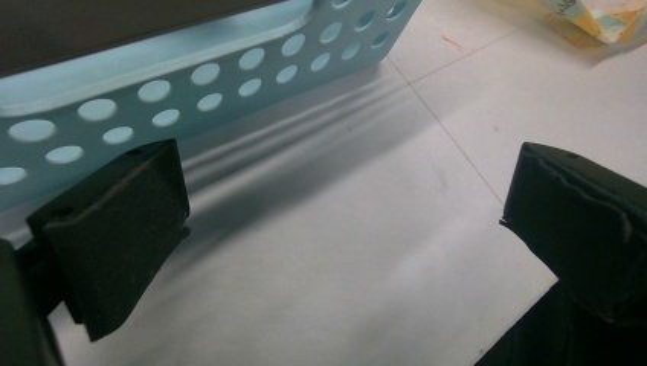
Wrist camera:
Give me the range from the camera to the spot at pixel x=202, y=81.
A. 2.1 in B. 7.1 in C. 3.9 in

C

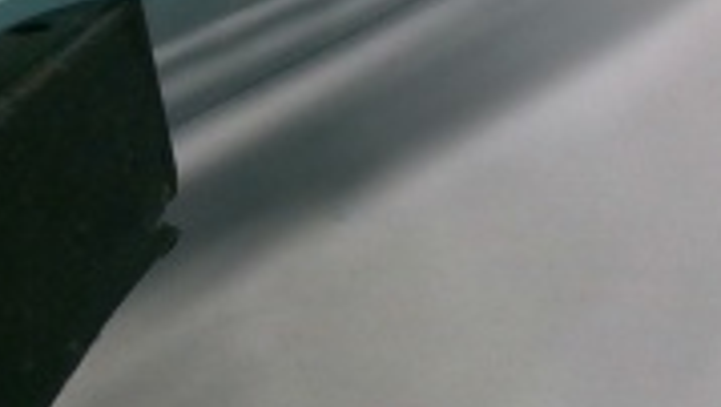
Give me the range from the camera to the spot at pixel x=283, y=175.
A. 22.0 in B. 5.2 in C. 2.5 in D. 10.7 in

B

